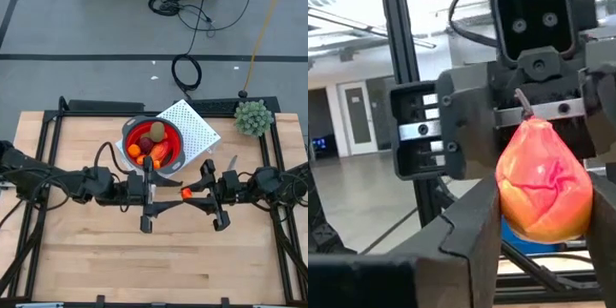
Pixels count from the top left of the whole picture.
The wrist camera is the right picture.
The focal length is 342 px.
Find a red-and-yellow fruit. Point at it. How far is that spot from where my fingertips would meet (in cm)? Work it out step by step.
Where the fingertips would meet: pixel (539, 187), depth ≈ 10.9 cm
Red-and-yellow fruit: pixel (544, 187), depth ≈ 8.9 cm
Ahead = object depth − fingertip depth = 8.9 − 10.9 = -2.0 cm
Right of the fingertips ≈ -0.1 cm
Down from the fingertips ≈ -0.3 cm
Straight-line distance = √(ahead² + right² + down²) = √((-2.0)² + (-0.1)² + (-0.3)²) = 2.0 cm
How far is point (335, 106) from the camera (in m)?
5.766
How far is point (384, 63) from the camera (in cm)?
567.2
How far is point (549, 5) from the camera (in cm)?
20.2
